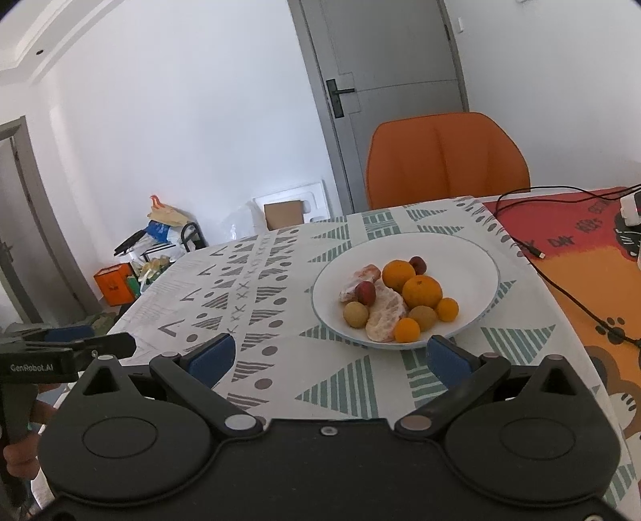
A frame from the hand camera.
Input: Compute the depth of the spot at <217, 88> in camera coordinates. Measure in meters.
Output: The spot at <217, 88> sits about 1.492 meters away.
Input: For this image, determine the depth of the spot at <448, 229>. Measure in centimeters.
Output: Roughly 45.2 centimeters.
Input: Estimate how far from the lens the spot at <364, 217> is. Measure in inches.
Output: Approximately 22.7 inches.
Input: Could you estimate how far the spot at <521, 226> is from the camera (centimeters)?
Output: 42.0 centimeters, roughly.
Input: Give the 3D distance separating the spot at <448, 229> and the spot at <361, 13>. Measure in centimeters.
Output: Roughly 155.8 centimeters.
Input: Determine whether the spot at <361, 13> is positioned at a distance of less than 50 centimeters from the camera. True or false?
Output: false
